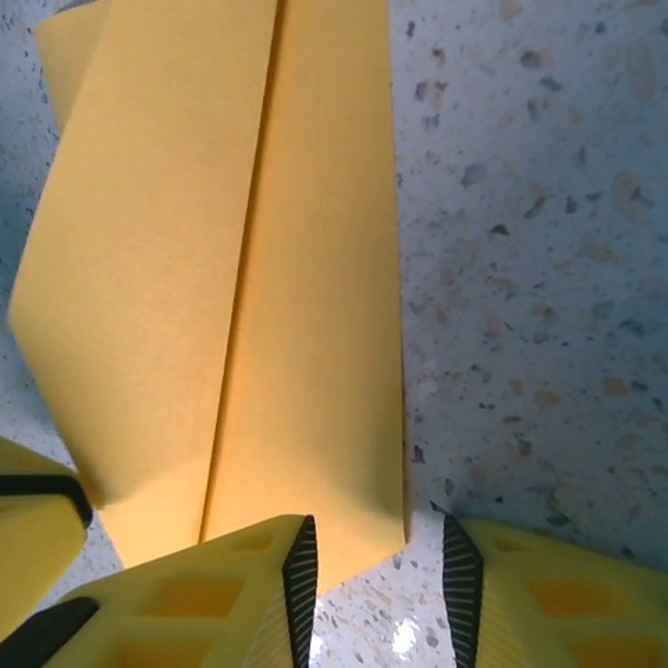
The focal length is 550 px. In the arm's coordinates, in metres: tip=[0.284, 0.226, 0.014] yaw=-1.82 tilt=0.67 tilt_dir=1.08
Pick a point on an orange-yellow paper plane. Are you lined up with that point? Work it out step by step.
Orange-yellow paper plane: at (206, 305)
Where the gripper would land if lowered vertically: (406, 520)
Gap right in the picture ≈ -0.047 m
Gap up in the picture ≈ 0.034 m
Picture right, in the arm's axes = (cos(yaw), sin(yaw)) = (cos(-1.82), sin(-1.82)) = (-0.247, -0.969)
Picture up, in the arm's axes = (-sin(yaw), cos(yaw)) = (0.969, -0.247)
Move = gap right × picture right + gap up × picture up = -0.047 × (-0.247, -0.969) + 0.034 × (0.969, -0.247) = (0.045, 0.037) m
New position = tip + move = (0.284, 0.226) + (0.045, 0.037) = (0.329, 0.263) m
Distance to move = √(0.045² + 0.037²) = 0.058 m
Lined up (within 0.02 m)? 0.058 ≥ 0.02, so no
